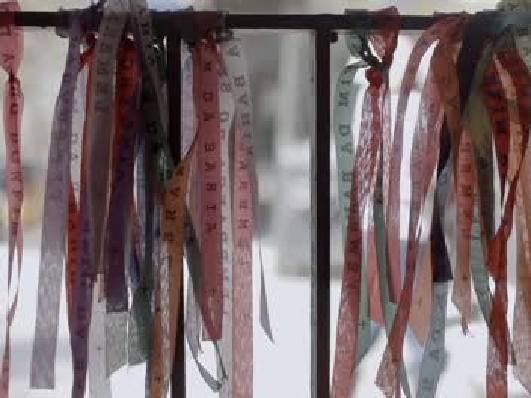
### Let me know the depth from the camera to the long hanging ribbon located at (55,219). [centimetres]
approx. 74.3 cm

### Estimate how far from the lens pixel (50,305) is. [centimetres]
approx. 74.3 cm

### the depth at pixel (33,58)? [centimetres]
approx. 80.8 cm

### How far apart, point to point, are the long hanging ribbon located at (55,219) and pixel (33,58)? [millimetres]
approx. 124 mm

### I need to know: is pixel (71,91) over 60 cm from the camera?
yes

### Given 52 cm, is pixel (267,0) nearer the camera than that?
no

